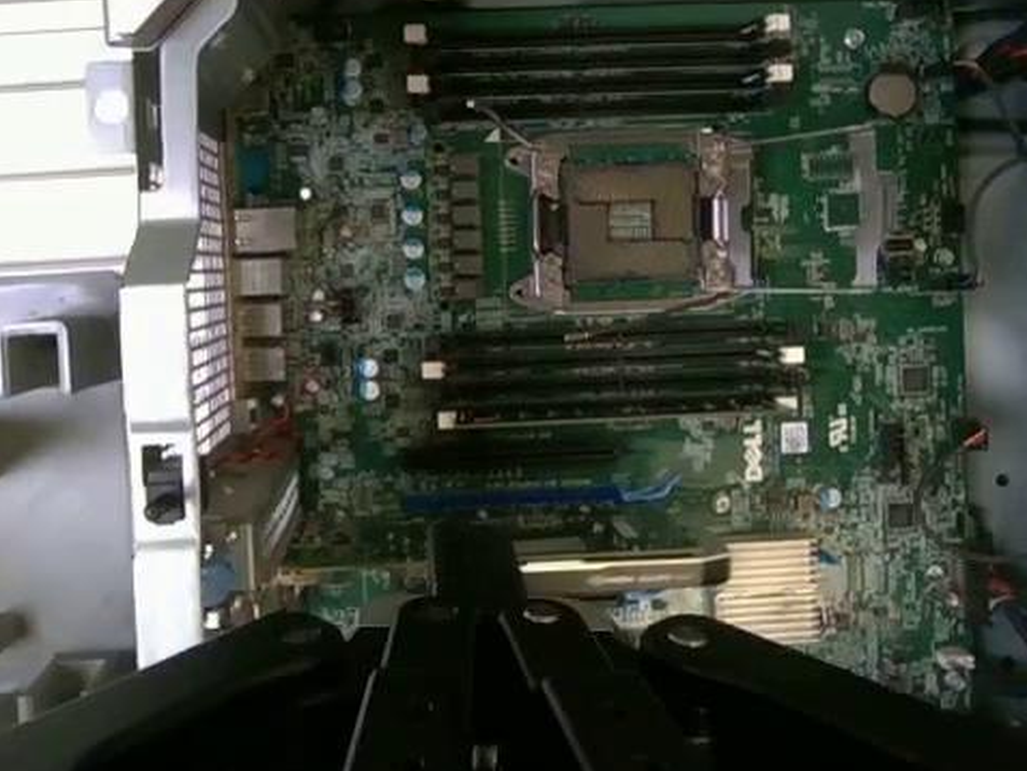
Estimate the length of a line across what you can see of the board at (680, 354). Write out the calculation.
Actual size ~ 28.9 cm
Edges: (287, 354), (961, 354)
Apparent size = 961 - 287 = 674 px
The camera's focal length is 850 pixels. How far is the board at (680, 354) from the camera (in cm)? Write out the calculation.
Depth = focal length * actual size / apparent size = 850 * 28.9 / 674 = 36.4 cm
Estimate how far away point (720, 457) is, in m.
0.36
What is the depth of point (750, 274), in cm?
35.7
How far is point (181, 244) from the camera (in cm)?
21.8
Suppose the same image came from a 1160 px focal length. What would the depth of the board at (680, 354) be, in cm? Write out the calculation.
Depth = focal length * actual size / apparent size = 1160 * 28.9 / 674 = 49.7 cm
